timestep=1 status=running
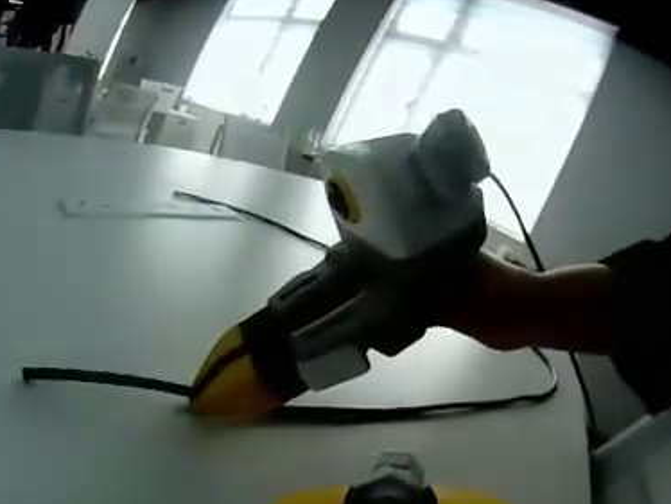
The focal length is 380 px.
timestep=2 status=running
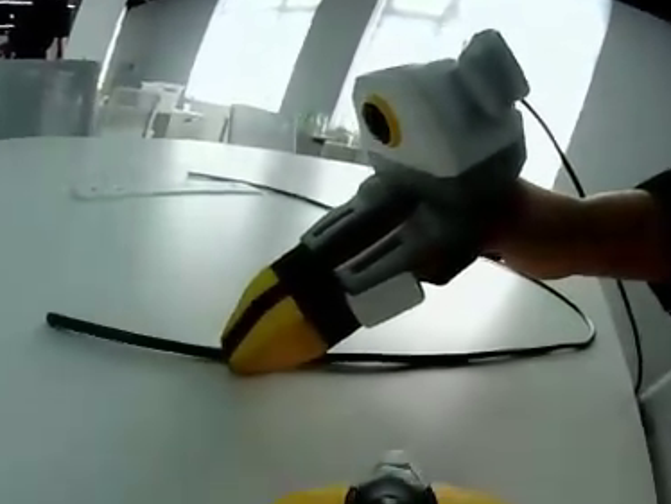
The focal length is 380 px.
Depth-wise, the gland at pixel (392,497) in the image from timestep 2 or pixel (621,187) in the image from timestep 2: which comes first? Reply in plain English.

For the gland at pixel (392,497) in the image from timestep 2 versus pixel (621,187) in the image from timestep 2, closer to the camera is the gland at pixel (392,497) in the image from timestep 2.

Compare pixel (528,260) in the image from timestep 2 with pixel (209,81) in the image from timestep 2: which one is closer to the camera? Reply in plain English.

Of the two, pixel (528,260) in the image from timestep 2 and pixel (209,81) in the image from timestep 2, the one nearest the camera is pixel (528,260) in the image from timestep 2.

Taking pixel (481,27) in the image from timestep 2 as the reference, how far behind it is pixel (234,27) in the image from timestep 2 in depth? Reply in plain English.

The depth gap between pixel (481,27) in the image from timestep 2 and the farther pixel (234,27) in the image from timestep 2 is 1652 millimeters.

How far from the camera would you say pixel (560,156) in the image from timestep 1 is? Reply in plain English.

The z-distance from the camera to pixel (560,156) in the image from timestep 1 is 2133 millimeters.

